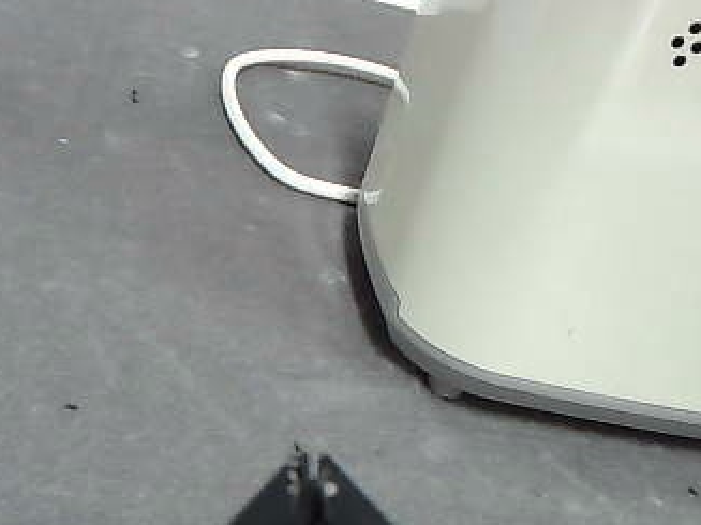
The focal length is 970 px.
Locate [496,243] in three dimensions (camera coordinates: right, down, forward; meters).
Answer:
(0.048, -0.006, 0.323)

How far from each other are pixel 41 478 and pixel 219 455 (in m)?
0.056

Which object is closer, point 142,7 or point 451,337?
point 451,337

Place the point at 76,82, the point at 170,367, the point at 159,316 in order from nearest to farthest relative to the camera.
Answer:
1. the point at 170,367
2. the point at 159,316
3. the point at 76,82

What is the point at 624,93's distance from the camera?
0.288 metres

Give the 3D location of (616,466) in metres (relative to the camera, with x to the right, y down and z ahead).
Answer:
(0.097, 0.075, 0.359)

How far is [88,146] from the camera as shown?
455mm

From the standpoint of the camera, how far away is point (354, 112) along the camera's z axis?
1.891 ft

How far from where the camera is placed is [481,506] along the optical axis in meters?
0.322

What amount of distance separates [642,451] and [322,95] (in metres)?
0.304

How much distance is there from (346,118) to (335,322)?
206mm

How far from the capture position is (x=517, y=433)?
360 mm

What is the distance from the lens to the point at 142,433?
307 millimetres

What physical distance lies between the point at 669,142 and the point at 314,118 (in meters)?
0.286

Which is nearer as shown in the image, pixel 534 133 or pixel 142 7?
pixel 534 133

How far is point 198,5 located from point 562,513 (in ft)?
1.500

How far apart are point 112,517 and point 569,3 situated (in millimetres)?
198

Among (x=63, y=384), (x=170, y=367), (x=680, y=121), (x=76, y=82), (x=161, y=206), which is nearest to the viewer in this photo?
(x=680, y=121)

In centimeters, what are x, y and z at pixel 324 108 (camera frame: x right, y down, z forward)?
(-1.5, -9.0, 57.2)

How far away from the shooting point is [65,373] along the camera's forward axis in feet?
1.053

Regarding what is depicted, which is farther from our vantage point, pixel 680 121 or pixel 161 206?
pixel 161 206

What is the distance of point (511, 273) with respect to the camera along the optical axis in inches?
12.76

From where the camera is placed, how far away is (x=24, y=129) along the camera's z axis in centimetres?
45.3
